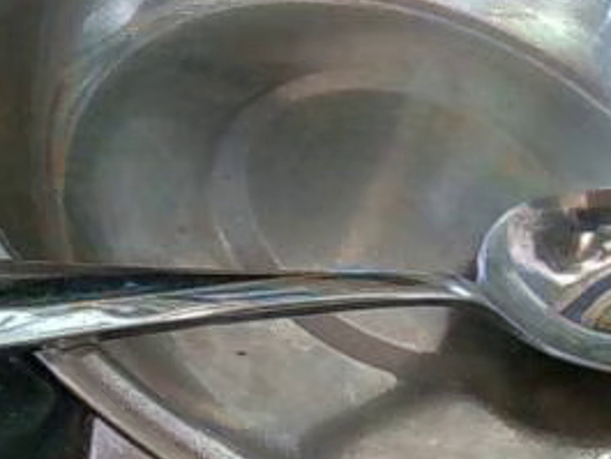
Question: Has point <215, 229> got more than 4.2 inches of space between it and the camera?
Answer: yes

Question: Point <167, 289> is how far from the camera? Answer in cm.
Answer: 9.7 centimetres or so.

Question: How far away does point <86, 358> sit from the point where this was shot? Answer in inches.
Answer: Around 3.4 inches.

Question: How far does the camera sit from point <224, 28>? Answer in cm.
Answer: Its depth is about 18.6 centimetres.

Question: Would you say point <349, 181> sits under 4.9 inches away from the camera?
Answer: no

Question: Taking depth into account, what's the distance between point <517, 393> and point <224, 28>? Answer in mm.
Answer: Roughly 91 millimetres in a straight line.

